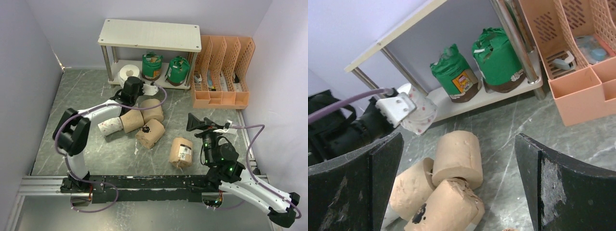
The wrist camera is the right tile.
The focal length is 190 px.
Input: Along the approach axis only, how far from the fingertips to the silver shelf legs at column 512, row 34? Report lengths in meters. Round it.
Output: about 0.31 m
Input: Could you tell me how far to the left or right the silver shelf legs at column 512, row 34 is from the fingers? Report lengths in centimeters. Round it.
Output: right by 10 cm
